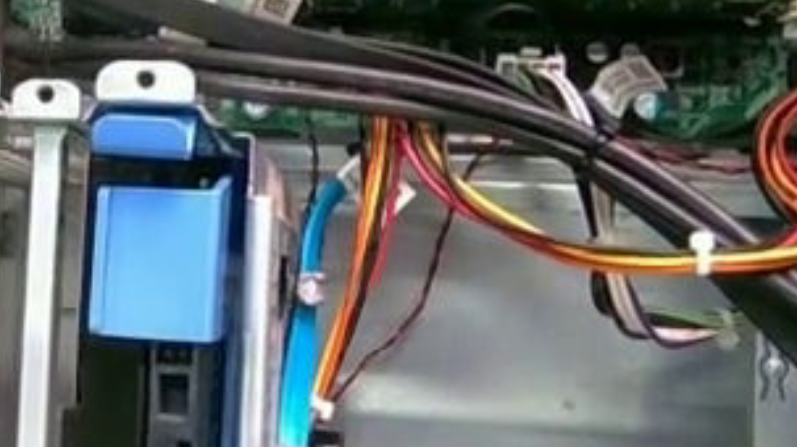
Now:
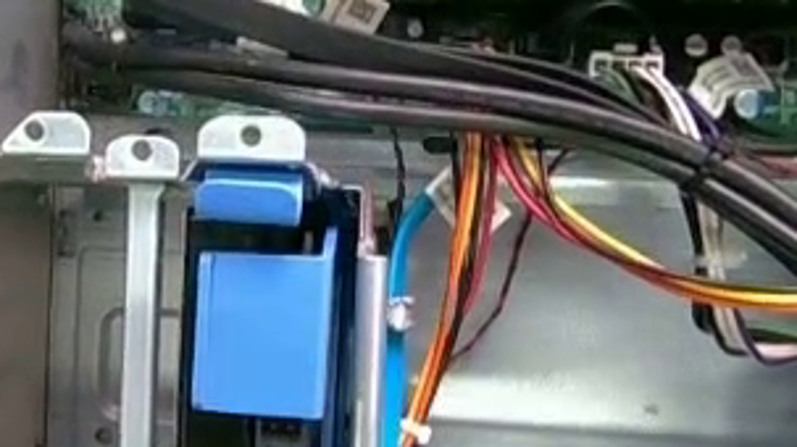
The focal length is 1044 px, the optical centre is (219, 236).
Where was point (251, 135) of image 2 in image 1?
[145, 79]
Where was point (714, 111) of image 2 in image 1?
[614, 112]
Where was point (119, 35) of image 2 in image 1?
[56, 38]
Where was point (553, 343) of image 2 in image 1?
[473, 340]
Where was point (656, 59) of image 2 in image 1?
[558, 61]
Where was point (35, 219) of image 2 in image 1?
out of view
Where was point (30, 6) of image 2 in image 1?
out of view
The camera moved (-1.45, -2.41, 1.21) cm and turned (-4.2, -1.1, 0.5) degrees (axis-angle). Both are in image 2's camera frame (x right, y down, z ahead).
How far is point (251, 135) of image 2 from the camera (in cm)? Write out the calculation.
Same point in image 1: (145, 79)
Lens distortion: small
With the camera's turn undone = (145, 79) rotated by (4.2, 1.1, -0.5) degrees = (163, 1)
Parallax in y = 1 - 135 = -134 px
Pixels from centre = 1 - 236 = -235 px
Depth = (focal length * move down - pixels from centre * move ahead) / parallax = (1044 * (-2.41) - (-235) * 1.21) / (-134) = (-2516.04 - (-284.35)) / (-134) = -2231.69 / (-134) = 16.7 cm
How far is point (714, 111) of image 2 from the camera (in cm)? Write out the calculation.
Same point in image 1: (614, 112)
Lens distortion: small
With the camera's turn undone = (614, 112) rotated by (4.2, 1.1, -0.5) degrees = (640, 29)
Parallax in y = 29 - 111 = -82 px
Pixels from centre = 29 - 236 = -207 px
Depth = (focal length * move down - pixels from centre * move ahead) / parallax = (1044 * (-2.41) - (-207) * 1.21) / (-82) = (-2516.04 - (-250.47)) / (-82) = -2265.57 / (-82) = 27.6 cm
